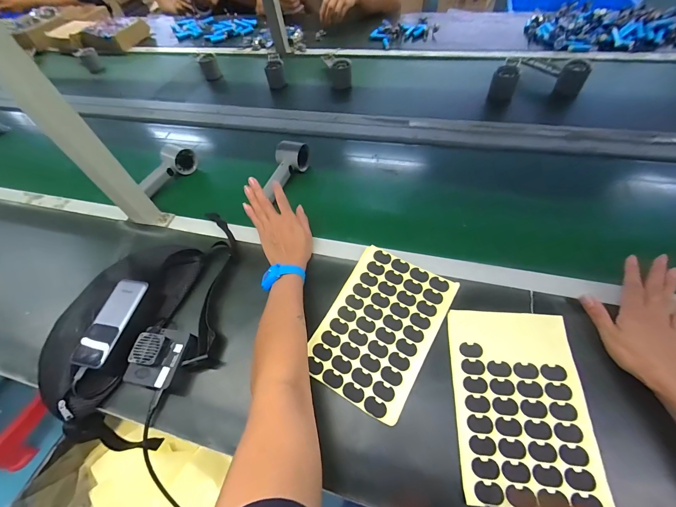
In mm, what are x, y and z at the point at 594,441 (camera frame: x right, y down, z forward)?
(292, 214, 339)

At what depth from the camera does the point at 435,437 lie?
35.9 cm

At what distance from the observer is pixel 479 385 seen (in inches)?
15.04

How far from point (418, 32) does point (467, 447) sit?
109.6 cm

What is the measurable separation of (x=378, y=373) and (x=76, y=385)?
1.348 feet

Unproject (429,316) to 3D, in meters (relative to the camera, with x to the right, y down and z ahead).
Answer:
(0.133, 0.092, 0.431)

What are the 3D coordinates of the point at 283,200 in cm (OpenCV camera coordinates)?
(-9.0, -8.7, 49.1)

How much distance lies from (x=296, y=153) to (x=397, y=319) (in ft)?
1.258

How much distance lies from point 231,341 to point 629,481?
0.512 meters

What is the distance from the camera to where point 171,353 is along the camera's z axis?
421 mm

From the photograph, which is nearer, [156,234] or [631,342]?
[631,342]

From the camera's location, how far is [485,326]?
41.4 centimetres

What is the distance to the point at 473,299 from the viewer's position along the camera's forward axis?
0.445 meters

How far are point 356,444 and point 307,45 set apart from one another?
1120 mm

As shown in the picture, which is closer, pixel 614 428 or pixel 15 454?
pixel 614 428

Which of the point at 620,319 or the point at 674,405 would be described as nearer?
the point at 674,405

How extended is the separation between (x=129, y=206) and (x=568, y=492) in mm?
745

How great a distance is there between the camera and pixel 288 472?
0.209 metres

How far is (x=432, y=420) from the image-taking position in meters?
0.368

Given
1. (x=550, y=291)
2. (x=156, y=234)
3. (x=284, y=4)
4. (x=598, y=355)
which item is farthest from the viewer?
(x=284, y=4)

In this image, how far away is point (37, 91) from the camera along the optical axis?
383mm

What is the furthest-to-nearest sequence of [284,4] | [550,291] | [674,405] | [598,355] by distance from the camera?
[284,4], [550,291], [598,355], [674,405]

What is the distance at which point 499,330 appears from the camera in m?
0.410
